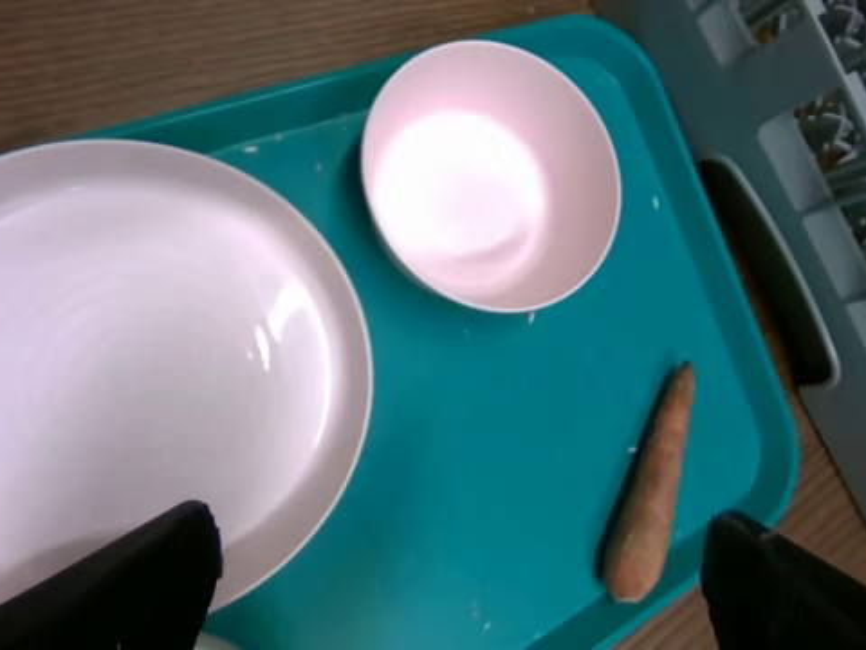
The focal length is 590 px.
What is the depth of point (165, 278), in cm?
24.2
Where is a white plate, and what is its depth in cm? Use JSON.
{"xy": [130, 372], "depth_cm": 23.6}
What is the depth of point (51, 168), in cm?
22.0
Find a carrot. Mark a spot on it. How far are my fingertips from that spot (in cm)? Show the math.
Where the fingertips would meet: pixel (457, 534), depth ≈ 9.5 cm
Carrot: pixel (639, 535), depth ≈ 28.7 cm
Forward = object depth - fingertip depth = 28.7 - 9.5 = 19.2 cm
Right of the fingertips ≈ 8.7 cm
Down from the fingertips ≈ 6.8 cm
Distance = √(forward² + right² + down²) = √(19.2² + 8.7² + 6.8²) = 22.1 cm
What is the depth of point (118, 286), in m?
0.24
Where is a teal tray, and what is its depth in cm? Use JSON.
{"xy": [444, 562], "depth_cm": 27.6}
